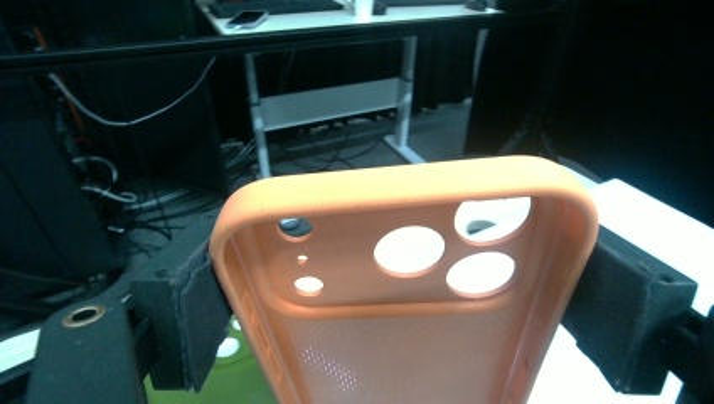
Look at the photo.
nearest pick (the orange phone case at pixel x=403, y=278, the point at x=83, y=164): The orange phone case at pixel x=403, y=278.
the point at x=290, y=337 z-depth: 9.5cm.
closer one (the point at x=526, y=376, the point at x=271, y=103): The point at x=526, y=376.
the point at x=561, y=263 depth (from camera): 7.7cm.
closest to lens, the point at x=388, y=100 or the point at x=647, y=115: The point at x=647, y=115.
